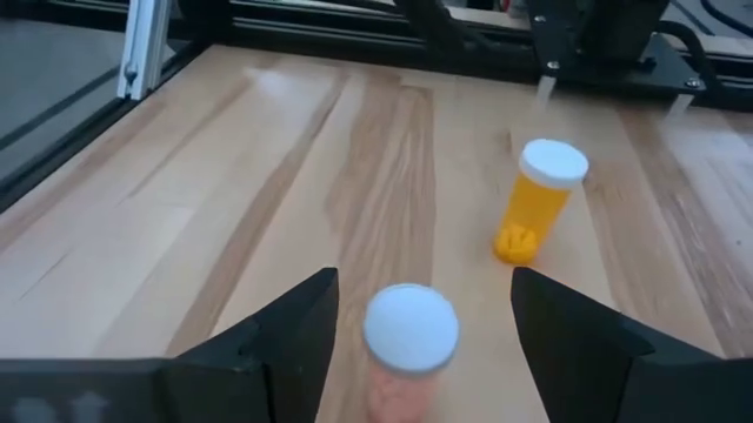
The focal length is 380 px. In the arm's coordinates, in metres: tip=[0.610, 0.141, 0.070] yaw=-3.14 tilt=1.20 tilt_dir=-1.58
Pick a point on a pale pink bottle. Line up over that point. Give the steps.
Pale pink bottle: pixel (410, 341)
Spot straight below the gripper: (414, 284)
Offset right in the image: about -0.002 m
Offset up in the image: about -0.017 m
Image right, in the arm's axes = (cos(yaw), sin(yaw)) = (cos(-3.14), sin(-3.14)) = (-1.000, -0.002)
Image up, in the arm's axes = (-sin(yaw), cos(yaw)) = (0.002, -1.000)
Move = offset right * image right + offset up * image up = -0.002 * (-1.000, -0.002) + (-0.017) * (0.002, -1.000) = (0.002, 0.017) m
New position = tip + move = (0.610, 0.141) + (0.002, 0.017) = (0.612, 0.158) m
Distance to move = sqrt(0.002^2 + 0.017^2) = 0.017 m
Lined up to begin with (within 0.02 m)? 0.017 < 0.02, so yes
